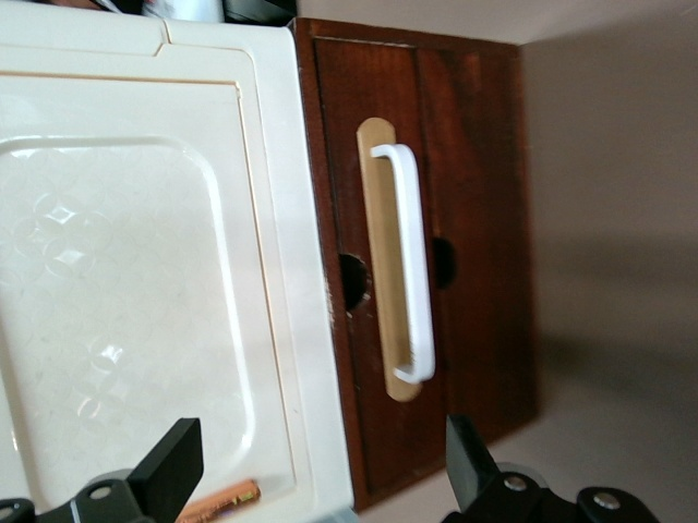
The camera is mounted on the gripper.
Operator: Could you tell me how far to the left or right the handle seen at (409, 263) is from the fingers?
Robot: For the handle seen at (409, 263): 5.0 centimeters to the right.
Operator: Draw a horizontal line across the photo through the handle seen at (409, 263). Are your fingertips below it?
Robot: Yes.
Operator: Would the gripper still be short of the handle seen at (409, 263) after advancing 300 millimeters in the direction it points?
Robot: No
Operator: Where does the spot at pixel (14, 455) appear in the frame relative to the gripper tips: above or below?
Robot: In the frame, the spot at pixel (14, 455) is below the gripper tips.
